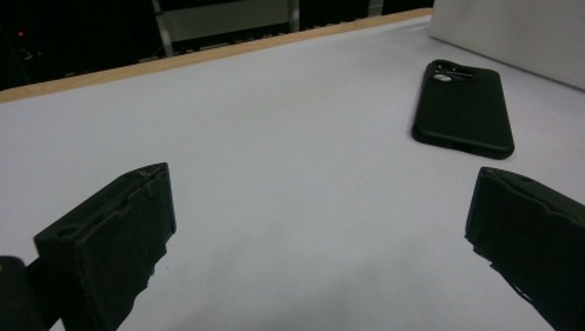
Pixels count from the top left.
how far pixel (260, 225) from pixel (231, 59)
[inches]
11.0 inches
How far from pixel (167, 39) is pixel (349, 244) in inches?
65.5 inches
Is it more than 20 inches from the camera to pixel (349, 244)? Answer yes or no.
no
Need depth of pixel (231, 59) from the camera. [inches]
15.6 inches
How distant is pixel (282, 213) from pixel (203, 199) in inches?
2.2 inches
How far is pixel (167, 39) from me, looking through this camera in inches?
60.2 inches
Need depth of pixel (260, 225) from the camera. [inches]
7.4 inches
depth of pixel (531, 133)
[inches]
10.3 inches
